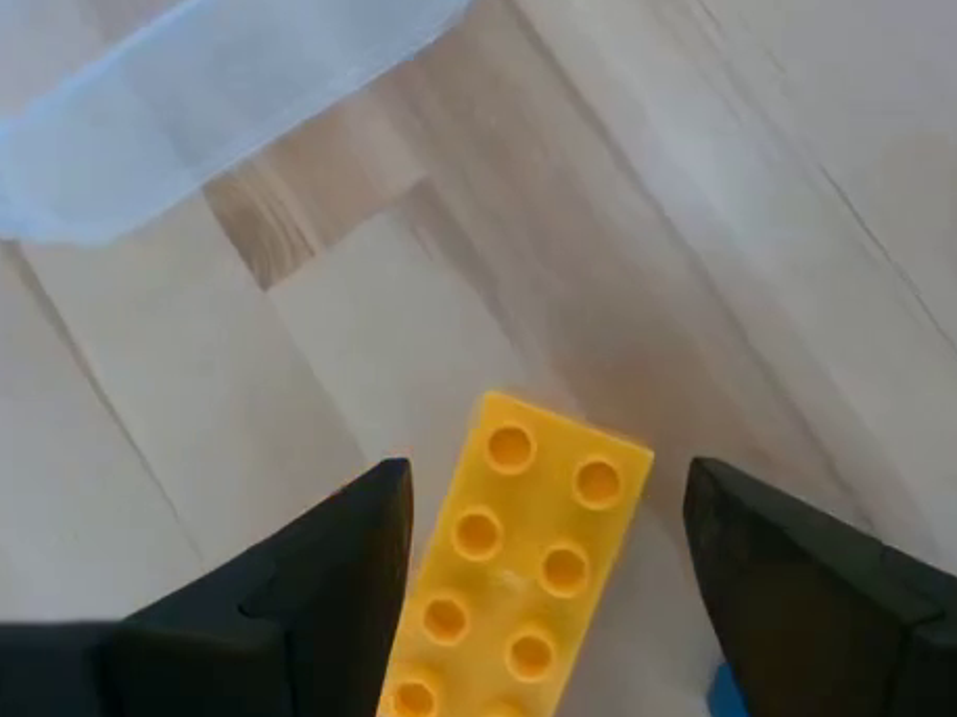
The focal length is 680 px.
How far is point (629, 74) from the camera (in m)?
0.135
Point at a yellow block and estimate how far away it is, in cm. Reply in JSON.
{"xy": [512, 580], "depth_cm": 11.6}
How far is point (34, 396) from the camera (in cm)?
15.6
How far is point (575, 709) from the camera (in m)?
0.137
